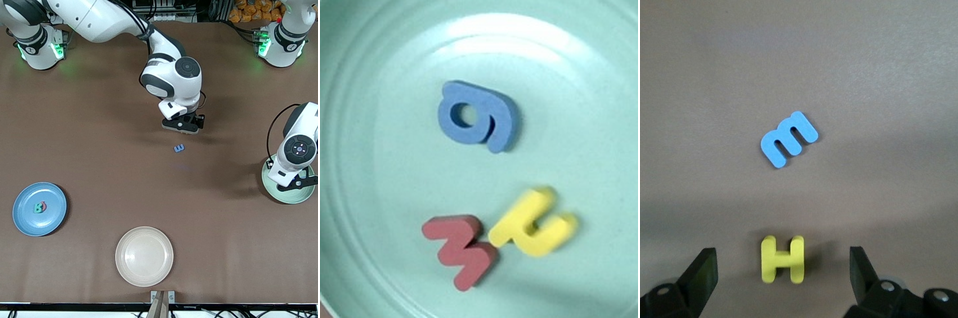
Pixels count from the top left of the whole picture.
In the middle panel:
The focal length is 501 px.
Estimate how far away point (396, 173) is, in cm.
23.1
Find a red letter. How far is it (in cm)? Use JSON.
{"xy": [460, 246], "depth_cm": 22.1}
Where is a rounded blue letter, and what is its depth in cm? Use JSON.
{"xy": [477, 116], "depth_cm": 20.1}
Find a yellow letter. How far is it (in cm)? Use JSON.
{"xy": [531, 224], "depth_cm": 20.9}
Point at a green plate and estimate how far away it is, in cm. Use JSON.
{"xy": [345, 50], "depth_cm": 21.4}
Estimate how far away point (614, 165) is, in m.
0.193
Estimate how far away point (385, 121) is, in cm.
22.6
